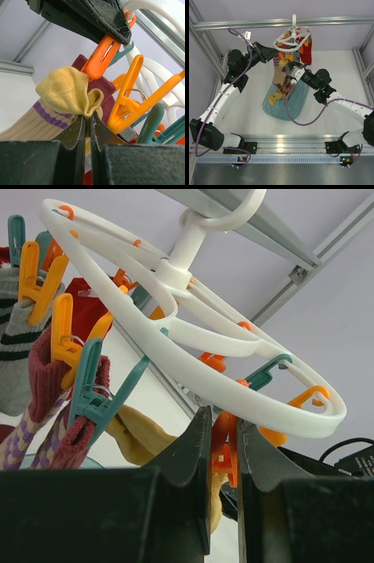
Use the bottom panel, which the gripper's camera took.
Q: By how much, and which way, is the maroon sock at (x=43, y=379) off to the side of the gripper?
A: left: 4.0 in
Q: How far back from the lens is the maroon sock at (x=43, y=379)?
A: approximately 6.7 in
